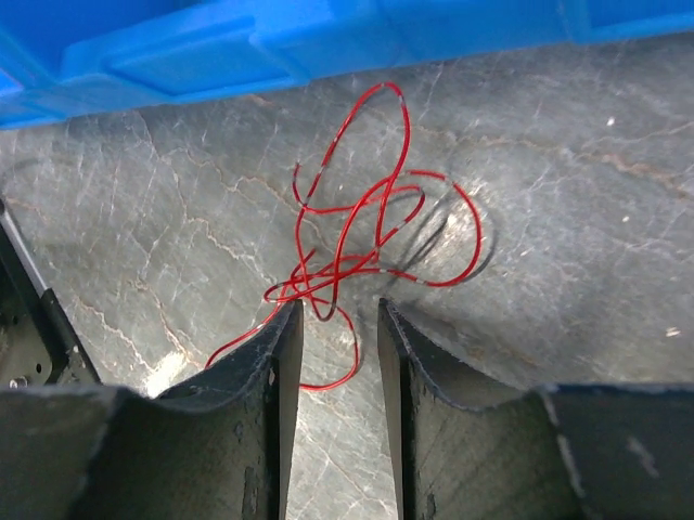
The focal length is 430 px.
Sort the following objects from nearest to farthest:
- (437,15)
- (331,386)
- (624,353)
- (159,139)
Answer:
(437,15)
(624,353)
(331,386)
(159,139)

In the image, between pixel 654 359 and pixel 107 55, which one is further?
pixel 107 55

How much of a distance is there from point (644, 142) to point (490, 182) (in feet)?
0.142

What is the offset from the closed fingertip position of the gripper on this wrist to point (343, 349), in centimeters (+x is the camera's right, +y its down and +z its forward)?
(0.2, 1.6, 1.7)

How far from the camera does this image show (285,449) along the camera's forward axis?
118 mm

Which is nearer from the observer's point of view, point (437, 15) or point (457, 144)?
point (437, 15)

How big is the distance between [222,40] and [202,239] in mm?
101

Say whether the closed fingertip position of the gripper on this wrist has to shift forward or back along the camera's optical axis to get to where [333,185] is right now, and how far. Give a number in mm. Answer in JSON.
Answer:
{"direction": "forward", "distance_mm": 20}

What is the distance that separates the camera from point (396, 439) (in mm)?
121

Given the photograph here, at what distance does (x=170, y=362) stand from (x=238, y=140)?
0.378ft

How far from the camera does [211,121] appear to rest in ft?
0.661

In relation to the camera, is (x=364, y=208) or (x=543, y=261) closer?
(x=543, y=261)

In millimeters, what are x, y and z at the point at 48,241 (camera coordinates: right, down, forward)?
(-191, -13, 270)

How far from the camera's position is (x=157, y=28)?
13.9 cm

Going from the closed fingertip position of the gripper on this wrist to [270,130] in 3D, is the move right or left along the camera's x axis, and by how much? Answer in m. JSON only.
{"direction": "left", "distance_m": 0.030}

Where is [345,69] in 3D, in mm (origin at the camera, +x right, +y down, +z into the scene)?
(0, -61, 135)

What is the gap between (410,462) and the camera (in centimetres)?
9.5

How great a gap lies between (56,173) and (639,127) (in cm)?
30.5

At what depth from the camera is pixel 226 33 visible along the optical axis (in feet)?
0.409

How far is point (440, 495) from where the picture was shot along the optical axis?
7.1cm

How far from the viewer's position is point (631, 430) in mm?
32

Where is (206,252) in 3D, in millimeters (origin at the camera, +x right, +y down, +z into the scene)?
(-66, -4, 202)

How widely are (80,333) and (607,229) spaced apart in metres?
0.274

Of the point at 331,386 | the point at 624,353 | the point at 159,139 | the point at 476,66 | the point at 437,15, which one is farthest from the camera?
the point at 159,139

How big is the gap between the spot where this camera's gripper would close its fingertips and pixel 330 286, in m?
0.022

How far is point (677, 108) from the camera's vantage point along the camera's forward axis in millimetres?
117

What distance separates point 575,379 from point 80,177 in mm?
276
